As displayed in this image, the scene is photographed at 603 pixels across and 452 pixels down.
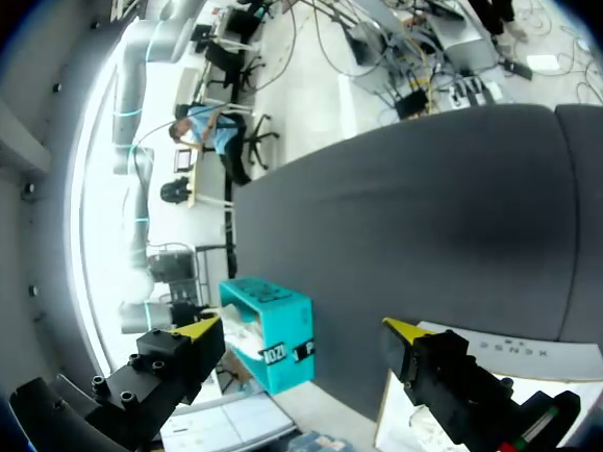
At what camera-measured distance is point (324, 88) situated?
1.619 metres

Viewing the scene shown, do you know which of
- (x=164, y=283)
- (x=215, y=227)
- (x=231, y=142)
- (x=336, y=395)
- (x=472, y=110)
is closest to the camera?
(x=472, y=110)

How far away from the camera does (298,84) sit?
192.6 centimetres

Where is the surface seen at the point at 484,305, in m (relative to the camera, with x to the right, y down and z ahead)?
(0.283, 0.117, 0.234)

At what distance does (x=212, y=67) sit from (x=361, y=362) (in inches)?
162.93

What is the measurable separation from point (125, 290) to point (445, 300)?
2.595 ft

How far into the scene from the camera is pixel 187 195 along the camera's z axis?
2701mm

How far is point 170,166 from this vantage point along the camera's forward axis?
9.144 feet

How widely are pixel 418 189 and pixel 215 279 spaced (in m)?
3.324

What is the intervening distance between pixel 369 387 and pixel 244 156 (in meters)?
2.871

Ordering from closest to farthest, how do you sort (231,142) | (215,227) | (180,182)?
(231,142), (180,182), (215,227)

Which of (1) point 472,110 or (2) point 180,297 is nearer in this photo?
(1) point 472,110

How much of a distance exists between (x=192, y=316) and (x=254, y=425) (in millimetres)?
2799

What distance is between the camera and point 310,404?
1.882m

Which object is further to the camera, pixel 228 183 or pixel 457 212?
pixel 228 183

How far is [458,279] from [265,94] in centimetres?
297.3

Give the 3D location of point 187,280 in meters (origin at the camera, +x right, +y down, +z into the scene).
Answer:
(-1.481, 0.691, 2.528)

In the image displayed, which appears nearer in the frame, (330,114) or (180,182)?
(330,114)

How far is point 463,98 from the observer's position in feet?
2.174

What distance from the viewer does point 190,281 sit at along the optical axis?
255.0 cm

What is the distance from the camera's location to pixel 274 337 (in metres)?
0.505

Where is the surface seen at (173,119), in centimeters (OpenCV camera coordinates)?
(-205.1, -175.0, 280.3)

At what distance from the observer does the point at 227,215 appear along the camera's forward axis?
3314 millimetres
